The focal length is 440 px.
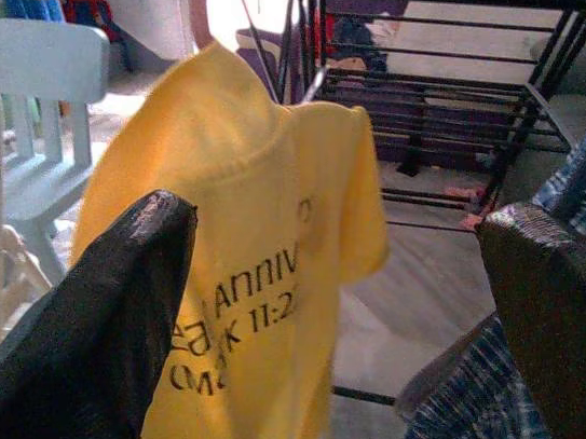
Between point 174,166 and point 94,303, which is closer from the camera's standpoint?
point 94,303

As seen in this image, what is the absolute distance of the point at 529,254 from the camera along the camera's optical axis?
82 mm

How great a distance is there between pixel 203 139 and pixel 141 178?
2.9 cm

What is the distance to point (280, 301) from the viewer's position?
0.883 feet

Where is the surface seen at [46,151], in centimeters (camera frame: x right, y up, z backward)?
(-66.4, 18.4, -118.5)

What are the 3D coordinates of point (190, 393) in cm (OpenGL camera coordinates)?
(-5.3, -8.8, -23.0)

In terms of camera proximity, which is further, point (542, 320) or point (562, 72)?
point (562, 72)

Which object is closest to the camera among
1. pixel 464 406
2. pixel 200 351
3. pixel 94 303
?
pixel 94 303

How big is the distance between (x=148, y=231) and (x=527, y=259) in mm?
70

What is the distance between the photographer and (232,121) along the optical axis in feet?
0.635

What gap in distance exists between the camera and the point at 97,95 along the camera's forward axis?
1.104 m

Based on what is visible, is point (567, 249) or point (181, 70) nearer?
point (567, 249)

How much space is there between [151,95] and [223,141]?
0.114 feet

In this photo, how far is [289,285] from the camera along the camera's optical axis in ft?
0.893

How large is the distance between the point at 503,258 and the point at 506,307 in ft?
0.034

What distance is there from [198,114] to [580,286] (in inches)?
6.00

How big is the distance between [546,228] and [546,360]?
0.024 metres

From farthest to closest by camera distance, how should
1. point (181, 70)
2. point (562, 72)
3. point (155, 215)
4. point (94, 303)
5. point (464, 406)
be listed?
point (562, 72)
point (464, 406)
point (181, 70)
point (155, 215)
point (94, 303)

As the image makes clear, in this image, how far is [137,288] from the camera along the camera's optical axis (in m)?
0.071

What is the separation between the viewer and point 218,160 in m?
0.187

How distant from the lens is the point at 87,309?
0.207 feet

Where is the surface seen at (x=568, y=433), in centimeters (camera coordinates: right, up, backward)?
(4.6, -3.5, -7.4)

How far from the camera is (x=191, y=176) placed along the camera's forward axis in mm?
180
